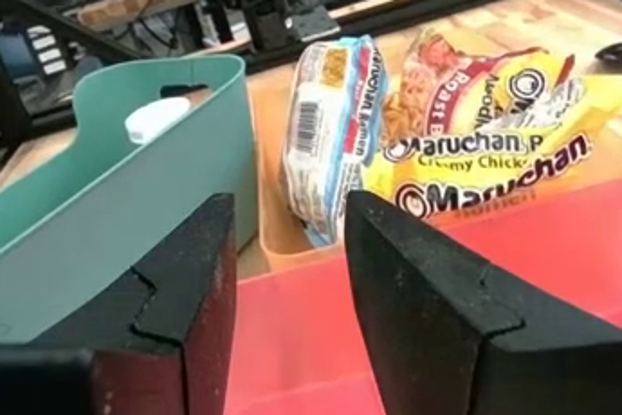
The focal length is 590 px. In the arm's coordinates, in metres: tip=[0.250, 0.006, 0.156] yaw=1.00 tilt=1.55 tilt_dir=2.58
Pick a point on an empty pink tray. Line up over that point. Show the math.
Empty pink tray: at (610, 253)
Going straight down, the gripper lands: below the image
Offset right in the image ≈ 0.117 m
Offset up in the image ≈ 0.134 m
Image right, in the arm's axes = (cos(yaw), sin(yaw)) = (cos(1.00), sin(1.00)) = (0.540, 0.841)
Image up, in the arm's axes = (-sin(yaw), cos(yaw)) = (-0.841, 0.540)
Move = offset right × image right + offset up × image up = 0.117 × (0.540, 0.841) + 0.134 × (-0.841, 0.540) = (-0.050, 0.171) m
Target = tip + move = (0.250, 0.006) + (-0.050, 0.171) = (0.200, 0.177) m
Distance to move = √((-0.050)² + 0.171²) = 0.178 m
Lined up before moving (within 0.02 m)? 0.178 ≥ 0.02, so no
